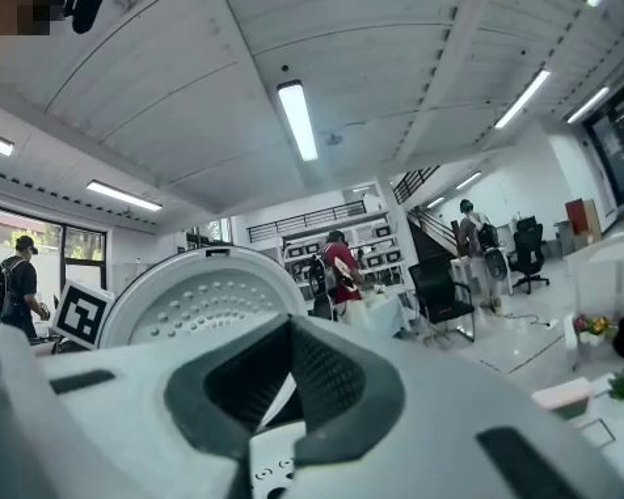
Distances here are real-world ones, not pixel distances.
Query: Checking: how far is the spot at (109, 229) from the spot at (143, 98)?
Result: 330 centimetres
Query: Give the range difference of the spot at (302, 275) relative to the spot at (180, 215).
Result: -50 centimetres
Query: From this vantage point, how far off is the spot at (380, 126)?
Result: 241 centimetres
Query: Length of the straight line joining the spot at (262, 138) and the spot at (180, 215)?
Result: 292 centimetres
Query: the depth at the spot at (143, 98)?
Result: 107 centimetres
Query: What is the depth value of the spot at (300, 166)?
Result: 307 centimetres
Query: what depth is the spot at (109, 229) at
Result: 283 centimetres
